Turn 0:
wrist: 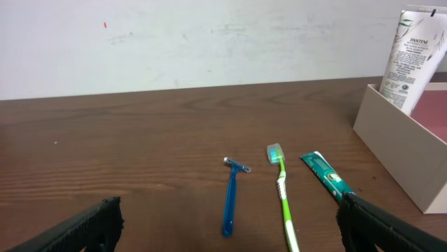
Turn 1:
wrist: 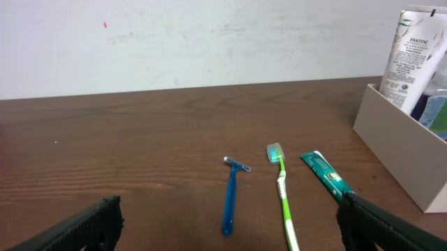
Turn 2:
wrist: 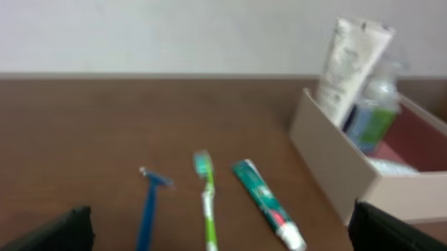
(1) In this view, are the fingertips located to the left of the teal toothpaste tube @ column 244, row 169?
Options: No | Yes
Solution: Yes
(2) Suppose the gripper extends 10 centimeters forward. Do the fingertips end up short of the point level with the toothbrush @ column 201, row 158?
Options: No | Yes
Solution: Yes
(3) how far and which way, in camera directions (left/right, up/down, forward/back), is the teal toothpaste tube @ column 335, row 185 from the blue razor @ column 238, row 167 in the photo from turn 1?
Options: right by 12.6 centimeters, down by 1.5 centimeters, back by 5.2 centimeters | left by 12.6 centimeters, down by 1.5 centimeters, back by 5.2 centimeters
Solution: right by 12.6 centimeters, down by 1.5 centimeters, back by 5.2 centimeters
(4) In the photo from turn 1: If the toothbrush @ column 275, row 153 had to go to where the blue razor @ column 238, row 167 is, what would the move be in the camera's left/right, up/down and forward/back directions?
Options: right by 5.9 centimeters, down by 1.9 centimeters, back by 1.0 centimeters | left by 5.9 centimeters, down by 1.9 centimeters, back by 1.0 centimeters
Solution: left by 5.9 centimeters, down by 1.9 centimeters, back by 1.0 centimeters
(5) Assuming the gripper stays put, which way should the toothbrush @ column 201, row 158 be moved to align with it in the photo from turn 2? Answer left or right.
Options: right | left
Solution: right
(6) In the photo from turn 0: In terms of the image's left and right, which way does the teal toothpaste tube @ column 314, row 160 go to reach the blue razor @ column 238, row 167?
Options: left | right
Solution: left
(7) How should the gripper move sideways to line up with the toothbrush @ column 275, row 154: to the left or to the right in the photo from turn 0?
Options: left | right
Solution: right
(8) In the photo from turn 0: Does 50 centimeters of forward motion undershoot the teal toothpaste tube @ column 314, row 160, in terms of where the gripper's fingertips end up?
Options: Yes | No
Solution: No
